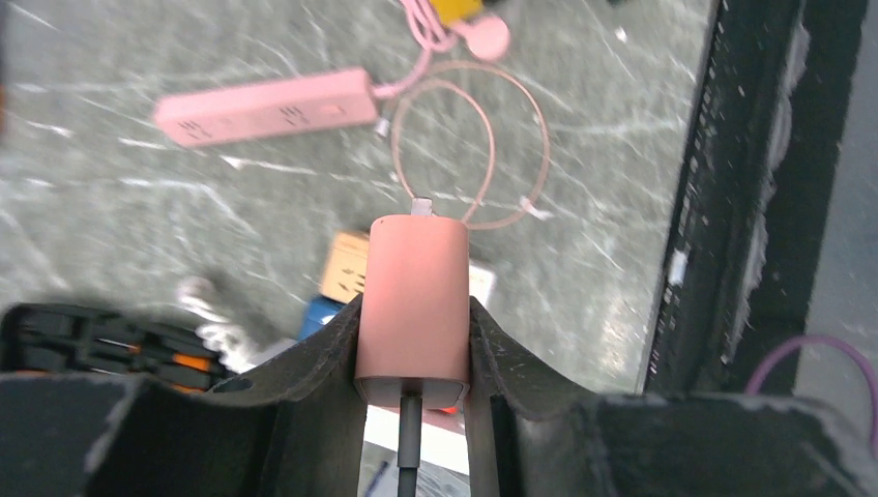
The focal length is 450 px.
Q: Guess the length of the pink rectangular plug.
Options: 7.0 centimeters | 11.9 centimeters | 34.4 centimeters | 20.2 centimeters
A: 20.2 centimeters
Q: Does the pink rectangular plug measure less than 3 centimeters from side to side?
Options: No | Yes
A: No
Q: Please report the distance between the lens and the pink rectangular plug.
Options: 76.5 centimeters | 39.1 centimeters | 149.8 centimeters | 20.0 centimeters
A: 39.1 centimeters
